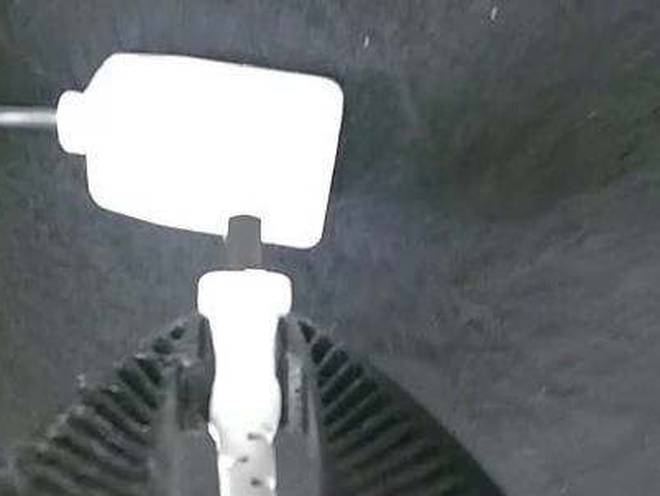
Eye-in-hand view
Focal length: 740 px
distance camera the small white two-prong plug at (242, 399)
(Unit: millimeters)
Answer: 119 mm
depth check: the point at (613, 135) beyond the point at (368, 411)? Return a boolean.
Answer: True
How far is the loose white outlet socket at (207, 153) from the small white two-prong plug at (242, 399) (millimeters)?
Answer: 50 mm
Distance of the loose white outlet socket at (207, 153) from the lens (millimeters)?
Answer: 143 mm
